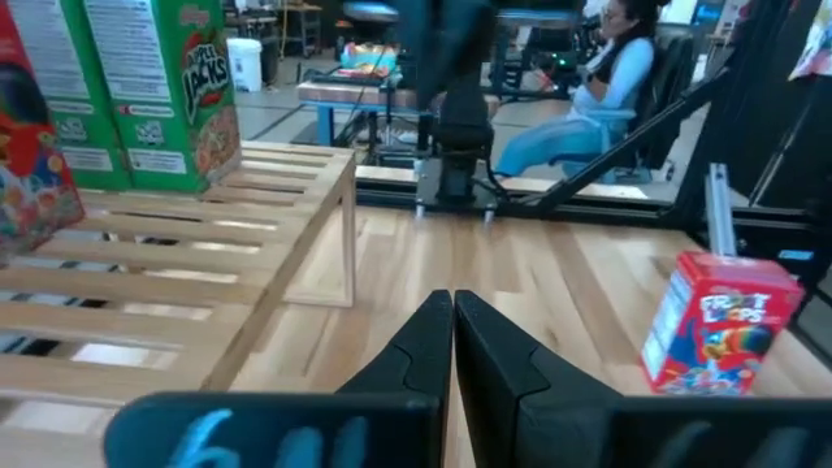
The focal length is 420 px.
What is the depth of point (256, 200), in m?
0.28
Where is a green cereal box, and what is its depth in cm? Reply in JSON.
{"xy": [160, 38], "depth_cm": 23.1}
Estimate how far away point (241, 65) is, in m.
5.00
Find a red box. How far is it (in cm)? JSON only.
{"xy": [732, 297], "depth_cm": 31.8}
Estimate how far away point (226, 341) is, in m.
0.16
